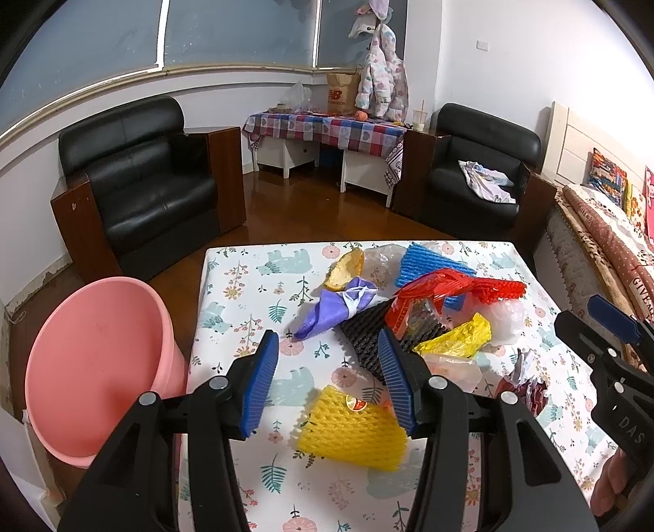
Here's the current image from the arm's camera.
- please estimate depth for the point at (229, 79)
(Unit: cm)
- about 138.8 cm
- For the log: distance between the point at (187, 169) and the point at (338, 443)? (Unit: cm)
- about 133.9 cm
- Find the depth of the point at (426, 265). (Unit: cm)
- about 26.7 cm
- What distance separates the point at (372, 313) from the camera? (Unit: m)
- about 0.249 m
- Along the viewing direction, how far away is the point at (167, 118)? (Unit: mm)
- about 1069 mm
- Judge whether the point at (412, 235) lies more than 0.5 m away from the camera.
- yes
